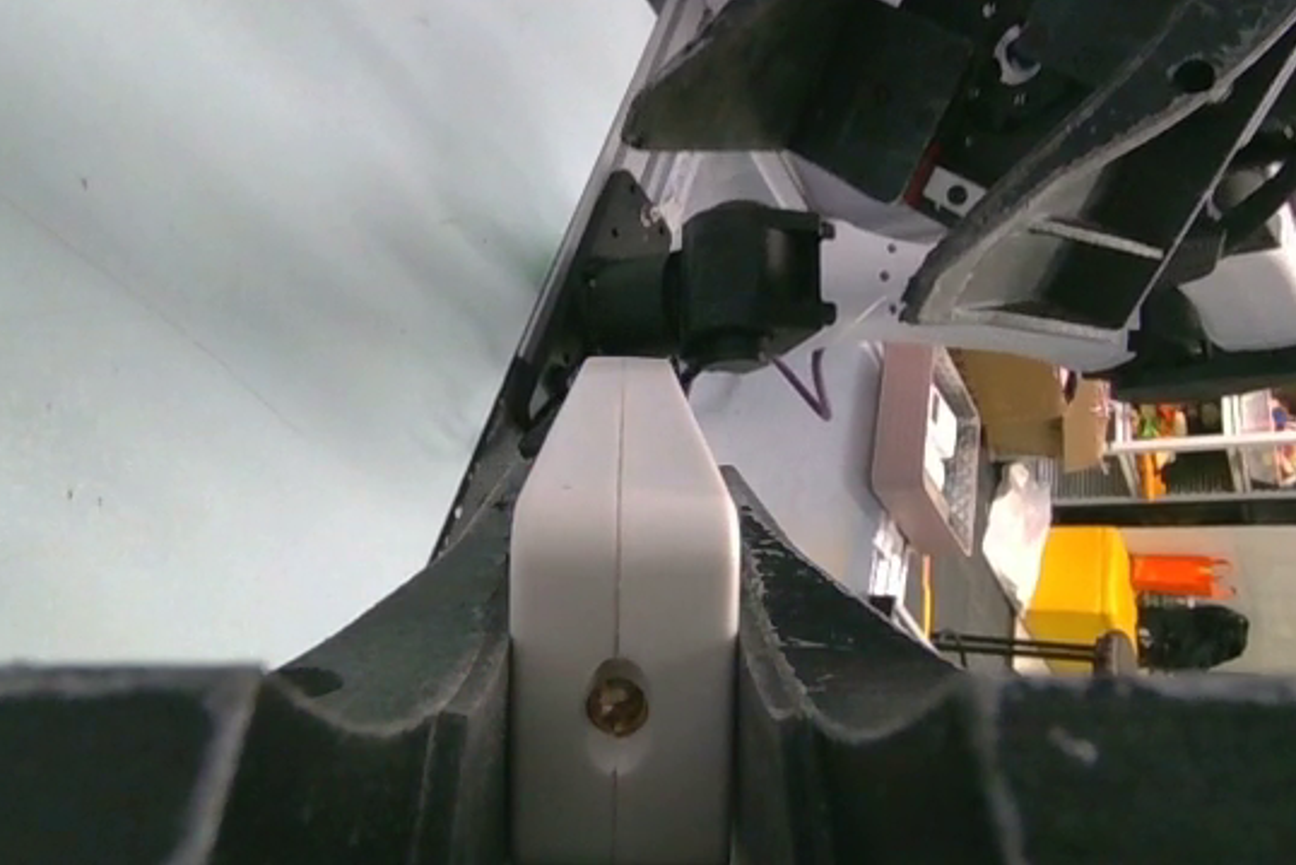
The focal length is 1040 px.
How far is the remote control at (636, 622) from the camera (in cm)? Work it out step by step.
Real span: about 1.9 cm
Opposite edges: (509, 622), (735, 622)
Span in pixels = 735 - 509 = 226 px
Depth = focal length * real span / span in pixels = 1040 * 1.9 / 226 = 8.7 cm
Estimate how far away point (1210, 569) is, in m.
4.02
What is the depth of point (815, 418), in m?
0.90
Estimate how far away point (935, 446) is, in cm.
102.4
